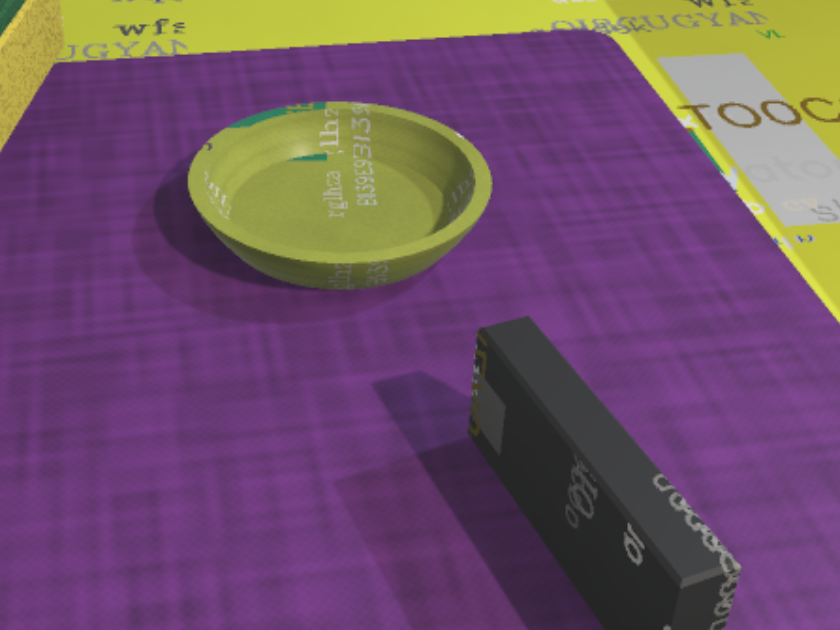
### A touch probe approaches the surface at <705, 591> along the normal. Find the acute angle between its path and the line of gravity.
90 deg

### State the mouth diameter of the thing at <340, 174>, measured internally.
6.4 centimetres

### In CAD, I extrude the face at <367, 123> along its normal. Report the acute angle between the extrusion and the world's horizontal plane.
25 deg

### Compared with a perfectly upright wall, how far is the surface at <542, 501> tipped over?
0 deg

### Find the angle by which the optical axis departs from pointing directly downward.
52 deg

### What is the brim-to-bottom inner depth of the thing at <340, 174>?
1.0 centimetres

